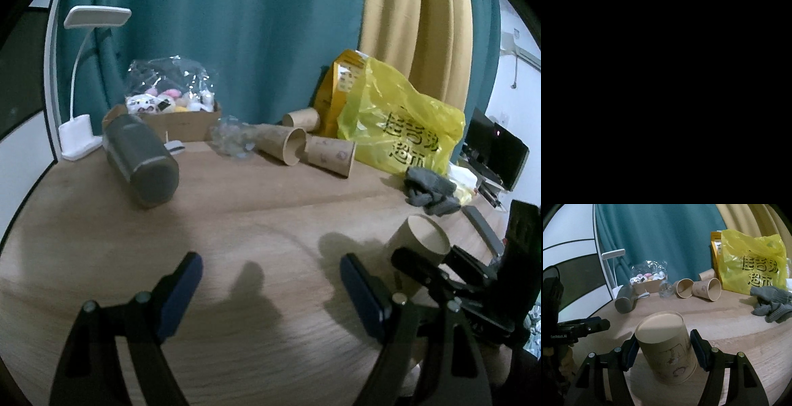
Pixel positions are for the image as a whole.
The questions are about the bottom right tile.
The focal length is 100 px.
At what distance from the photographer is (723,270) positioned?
312 millimetres

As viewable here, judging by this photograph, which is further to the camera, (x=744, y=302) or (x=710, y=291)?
(x=710, y=291)

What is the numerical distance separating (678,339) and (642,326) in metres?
0.043

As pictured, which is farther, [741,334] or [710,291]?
[710,291]

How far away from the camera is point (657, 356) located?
7.9 cm

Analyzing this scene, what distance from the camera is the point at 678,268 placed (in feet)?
1.778

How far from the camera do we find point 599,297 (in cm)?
50.7

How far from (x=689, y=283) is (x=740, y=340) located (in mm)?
264

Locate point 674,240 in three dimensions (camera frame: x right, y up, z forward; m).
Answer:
(0.044, 0.376, 0.458)

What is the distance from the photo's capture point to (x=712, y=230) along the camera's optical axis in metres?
0.350

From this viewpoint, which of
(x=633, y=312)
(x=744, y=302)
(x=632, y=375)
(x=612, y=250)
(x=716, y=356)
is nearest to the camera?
(x=716, y=356)

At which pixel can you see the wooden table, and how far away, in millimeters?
(737, 344), 120 millimeters

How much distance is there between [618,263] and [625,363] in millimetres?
653

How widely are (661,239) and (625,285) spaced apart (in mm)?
339

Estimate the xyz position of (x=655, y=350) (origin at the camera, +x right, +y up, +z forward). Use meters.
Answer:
(-0.009, -0.038, 0.077)

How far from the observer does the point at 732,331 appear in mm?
149

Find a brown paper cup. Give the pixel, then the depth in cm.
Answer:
(667, 347), 7.6 cm

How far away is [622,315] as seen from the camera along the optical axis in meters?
0.341

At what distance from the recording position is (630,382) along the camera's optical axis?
10.6 cm
